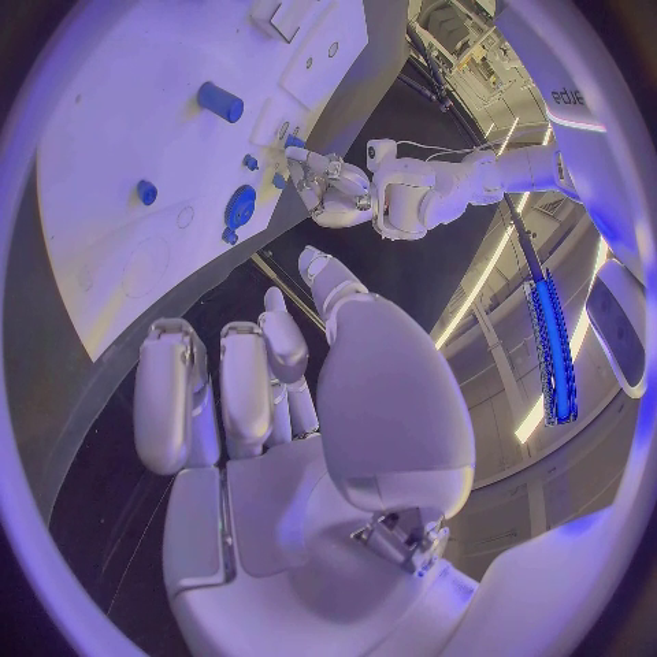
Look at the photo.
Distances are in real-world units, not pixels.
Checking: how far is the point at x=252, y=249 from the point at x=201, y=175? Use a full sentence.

A straight line from the point at x=252, y=249 to the point at x=201, y=175 would be 293 millimetres long.

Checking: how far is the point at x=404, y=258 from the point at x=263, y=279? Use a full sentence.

A straight line from the point at x=404, y=258 to the point at x=263, y=279 would be 884 millimetres long.

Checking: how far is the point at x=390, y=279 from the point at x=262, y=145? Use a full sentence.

A straight line from the point at x=390, y=279 to the point at x=262, y=145 would be 1101 millimetres long.

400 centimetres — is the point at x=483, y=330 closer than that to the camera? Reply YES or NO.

YES

